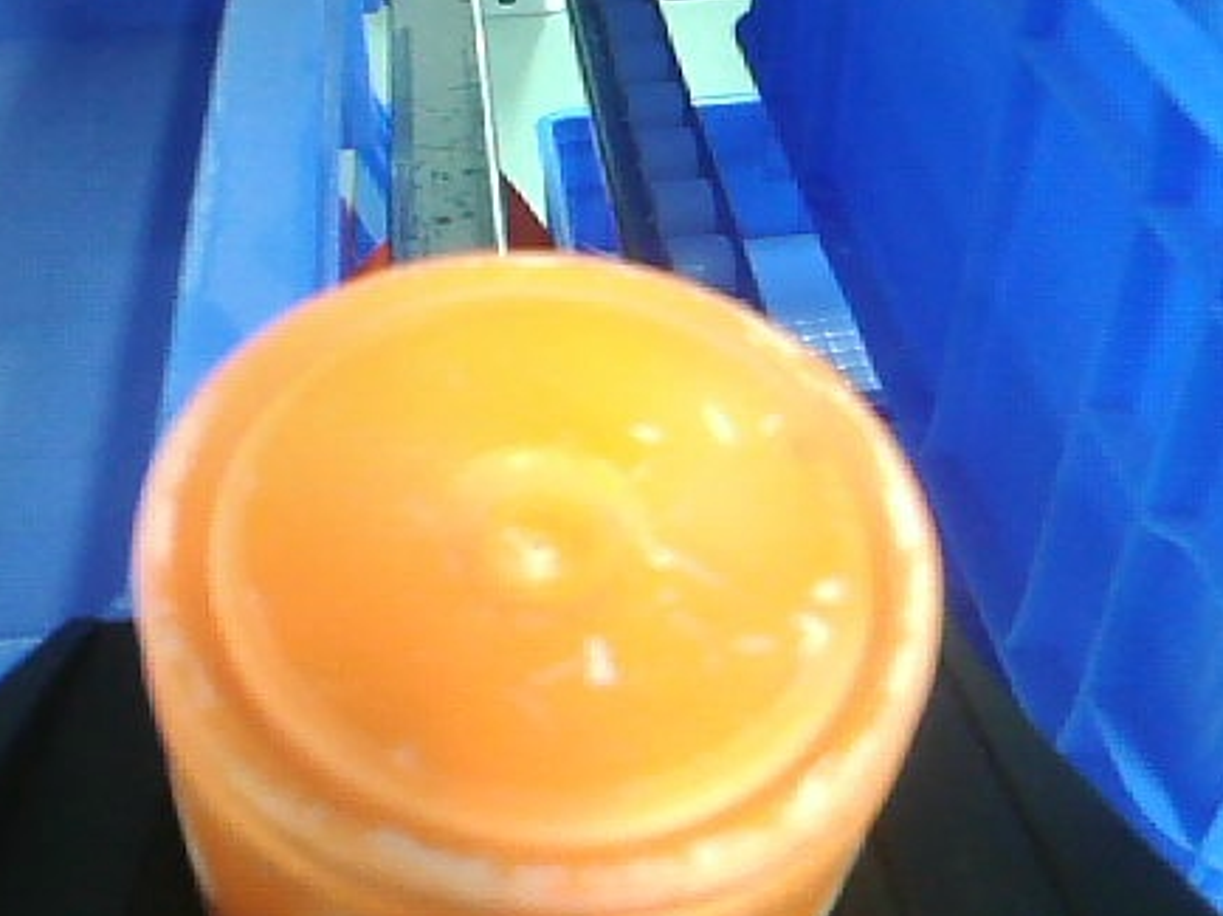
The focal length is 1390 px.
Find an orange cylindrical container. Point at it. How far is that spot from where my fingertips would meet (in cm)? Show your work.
Where the fingertips would meet: at (483, 651), depth: about 12.0 cm
Orange cylindrical container: at (536, 565), depth: about 7.7 cm
Ahead = object depth - fingertip depth = 7.7 - 12.0 = -4.3 cm
Right of the fingertips: about 0.3 cm
Down from the fingertips: about -1.6 cm
Distance = sqrt(ahead^2 + right^2 + down^2) = sqrt((-4.3)^2 + 0.3^2 + (-1.6)^2) = 4.6 cm
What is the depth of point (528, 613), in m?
0.075
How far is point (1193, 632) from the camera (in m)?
0.248
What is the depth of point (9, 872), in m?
0.097
